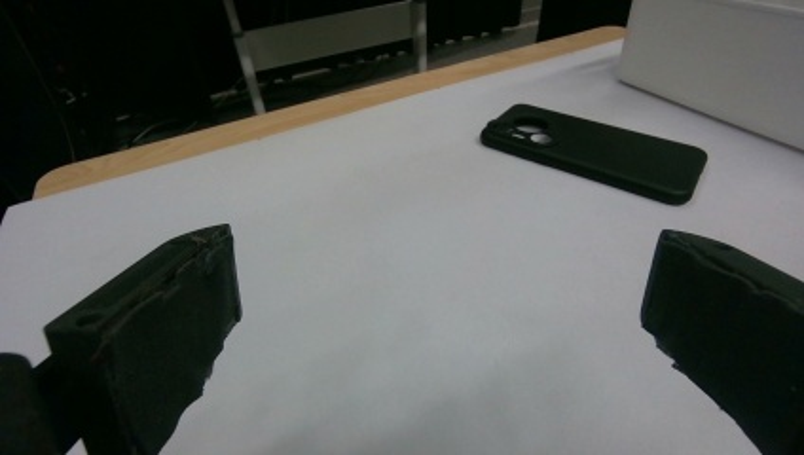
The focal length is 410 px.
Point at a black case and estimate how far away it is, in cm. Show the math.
Pixel: (594, 150)
Edges: (492, 121), (696, 179)
Size in the image = √((696 − 492)² + (179 − 121)²) = 212 px
True size ≈ 16.0 cm
Distance = focal length × true size ÷ size in the image = 410 × 16.0 ÷ 212 = 30.9 cm
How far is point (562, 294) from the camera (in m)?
0.231
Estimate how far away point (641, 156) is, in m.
0.315
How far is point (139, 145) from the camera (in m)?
1.672
